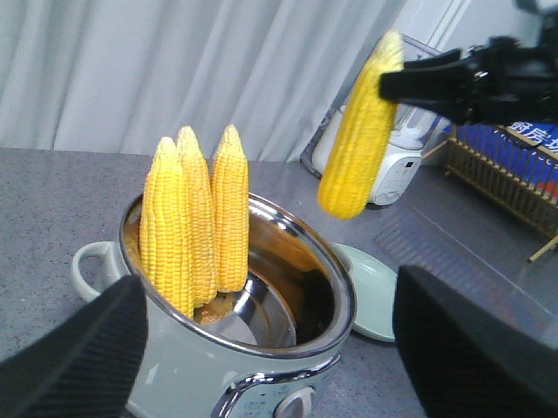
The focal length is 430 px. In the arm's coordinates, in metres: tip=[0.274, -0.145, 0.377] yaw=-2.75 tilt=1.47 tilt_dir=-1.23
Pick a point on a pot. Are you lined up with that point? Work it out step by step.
Pot: pixel (262, 360)
Spot straight below the gripper: below the picture
Offset right in the picture ≈ 0.071 m
Offset up in the picture ≈ 0.136 m
Picture right, in the arm's axes = (cos(yaw), sin(yaw)) = (cos(-2.75), sin(-2.75)) = (-0.924, -0.382)
Picture up, in the arm's axes = (-sin(yaw), cos(yaw)) = (0.382, -0.924)
Move = offset right × picture right + offset up × picture up = 0.071 × (-0.924, -0.382) + 0.136 × (0.382, -0.924) = (-0.014, -0.153) m
Goal = tip + move = (0.274, -0.145) + (-0.014, -0.153) = (0.260, -0.298) m
Length of the move = √((-0.014)² + (-0.153)²) = 0.154 m
Lined up (within 0.02 m)? 0.154 ≥ 0.02, so no
